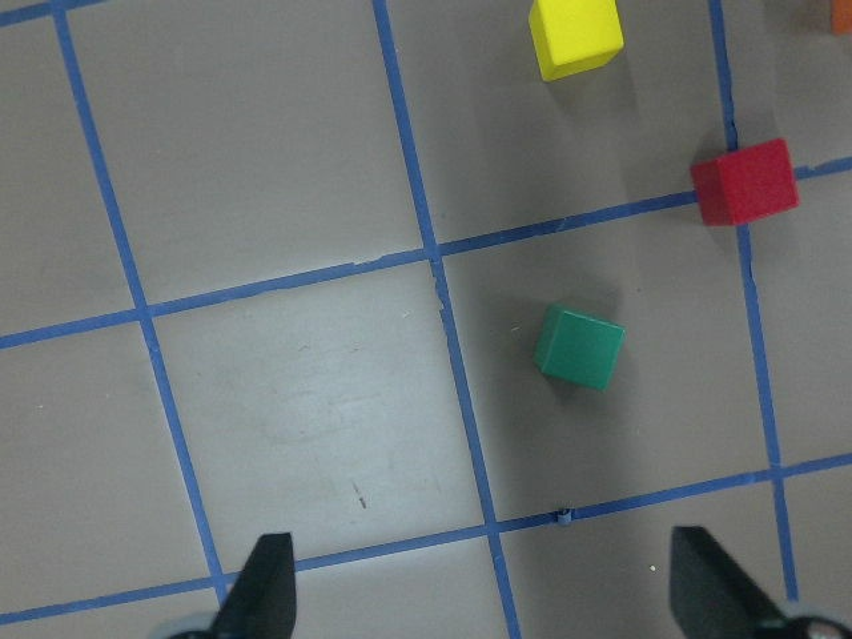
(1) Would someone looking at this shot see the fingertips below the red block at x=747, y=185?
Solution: Yes.
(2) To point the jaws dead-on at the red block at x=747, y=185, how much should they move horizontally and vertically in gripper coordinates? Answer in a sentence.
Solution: The sideways and vertical offset from the gripper's axis to the red block at x=747, y=185 is 20.6cm right and 12.1cm up.
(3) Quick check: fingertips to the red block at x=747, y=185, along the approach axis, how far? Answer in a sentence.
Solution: The remaining forward travel before the fingers are even with the red block at x=747, y=185 is 28.5cm.
